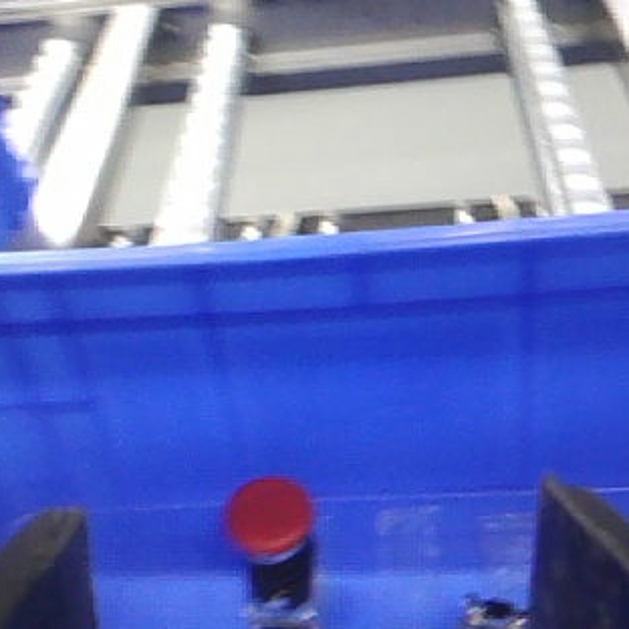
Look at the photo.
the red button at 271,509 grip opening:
1.4 in
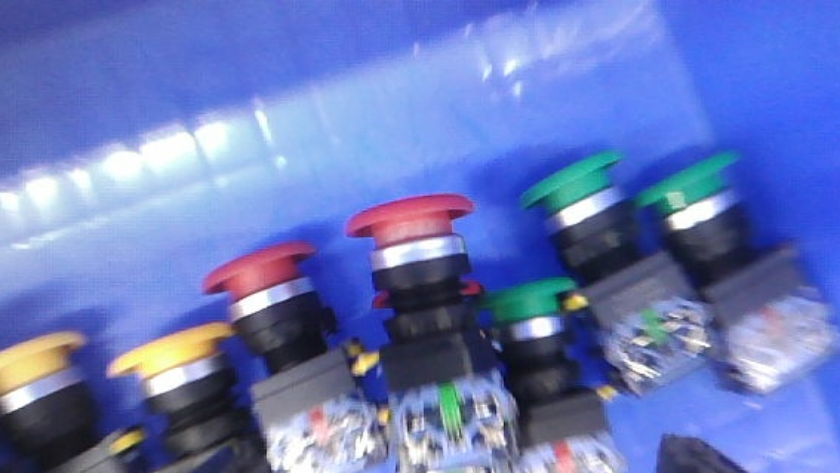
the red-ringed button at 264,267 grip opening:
0.5 in
